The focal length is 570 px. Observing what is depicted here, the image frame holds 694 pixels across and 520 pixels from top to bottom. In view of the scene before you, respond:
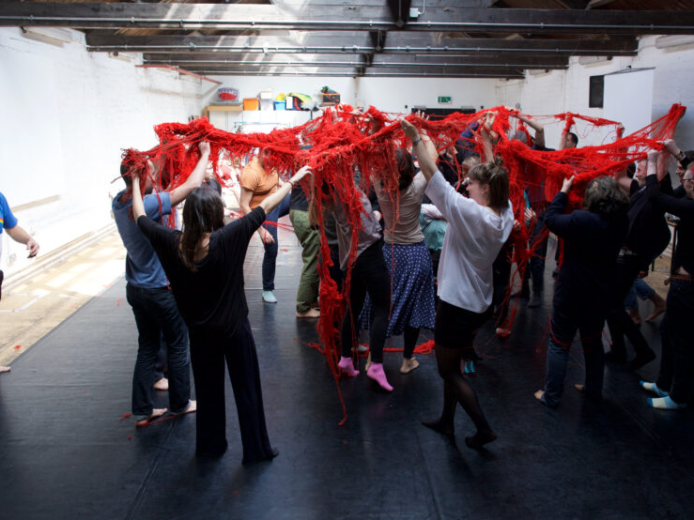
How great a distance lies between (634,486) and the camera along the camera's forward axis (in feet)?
8.55

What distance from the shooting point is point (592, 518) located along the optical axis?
2.40 meters

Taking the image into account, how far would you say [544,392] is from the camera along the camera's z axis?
339 centimetres

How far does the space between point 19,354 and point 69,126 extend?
14.2 ft

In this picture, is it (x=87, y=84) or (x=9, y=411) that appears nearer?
(x=9, y=411)

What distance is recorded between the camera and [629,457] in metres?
2.83

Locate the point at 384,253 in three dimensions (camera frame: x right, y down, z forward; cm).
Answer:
(24, -4, 355)

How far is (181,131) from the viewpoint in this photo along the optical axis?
2893 mm

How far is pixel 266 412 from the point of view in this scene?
11.0ft

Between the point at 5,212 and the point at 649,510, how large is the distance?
389cm

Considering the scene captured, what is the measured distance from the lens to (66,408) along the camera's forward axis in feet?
11.3

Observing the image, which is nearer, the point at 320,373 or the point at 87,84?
the point at 320,373

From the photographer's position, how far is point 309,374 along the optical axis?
3.82 meters

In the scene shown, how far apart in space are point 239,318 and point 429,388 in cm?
152

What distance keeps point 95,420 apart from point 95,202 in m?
6.09

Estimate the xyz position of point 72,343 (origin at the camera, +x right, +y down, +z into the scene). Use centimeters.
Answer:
(-208, 63, 448)

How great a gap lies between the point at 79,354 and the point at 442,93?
45.8 ft

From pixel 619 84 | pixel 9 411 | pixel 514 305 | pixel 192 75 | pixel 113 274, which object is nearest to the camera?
pixel 9 411

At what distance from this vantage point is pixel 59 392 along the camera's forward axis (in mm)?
3649

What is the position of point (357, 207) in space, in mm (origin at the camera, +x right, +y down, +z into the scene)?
(59, -286, 3132)

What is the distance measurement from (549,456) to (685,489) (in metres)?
0.60

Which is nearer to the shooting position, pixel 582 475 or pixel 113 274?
pixel 582 475

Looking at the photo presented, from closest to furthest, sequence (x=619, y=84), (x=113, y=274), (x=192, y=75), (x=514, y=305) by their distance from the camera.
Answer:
(x=514, y=305) → (x=113, y=274) → (x=619, y=84) → (x=192, y=75)
